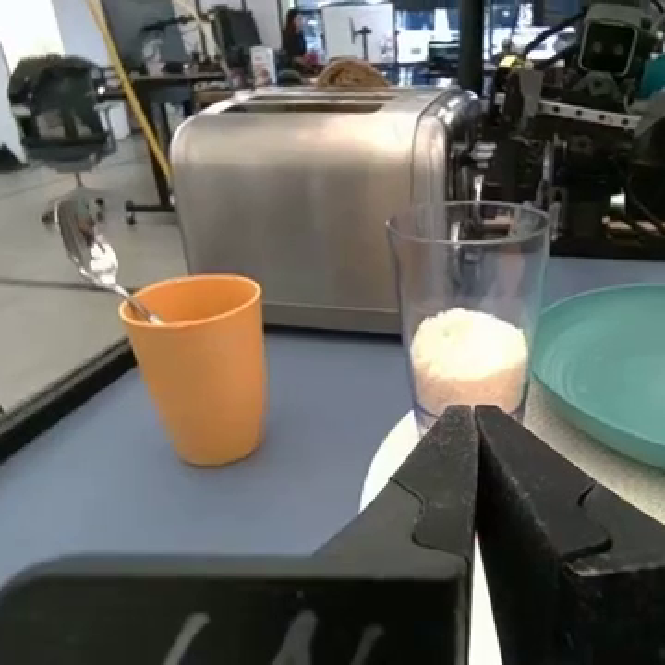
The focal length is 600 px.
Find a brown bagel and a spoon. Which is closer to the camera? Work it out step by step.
Brown bagel: pixel (353, 74), depth ≈ 62.2 cm
Spoon: pixel (87, 250), depth ≈ 33.7 cm
Comparison: 33.7 < 62.2
Answer: spoon
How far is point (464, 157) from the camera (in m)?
0.56
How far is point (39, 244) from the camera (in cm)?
391.2
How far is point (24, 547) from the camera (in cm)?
32.7
